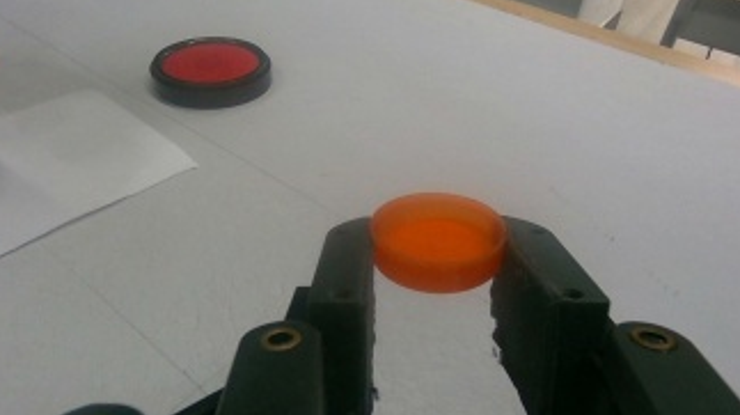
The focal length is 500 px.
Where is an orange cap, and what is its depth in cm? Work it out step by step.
Location: (436, 230)
Opposite edges: (374, 243), (502, 243)
Span in the image = 502 − 374 = 128 px
Actual span ≈ 2.5 cm
Distance = focal length × actual span / span in the image = 500 × 2.5 / 128 = 9.8 cm
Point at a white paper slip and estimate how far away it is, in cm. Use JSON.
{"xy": [19, 173], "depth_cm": 22.7}
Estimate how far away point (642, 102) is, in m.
0.327
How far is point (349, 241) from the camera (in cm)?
9.5
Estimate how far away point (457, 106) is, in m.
0.304
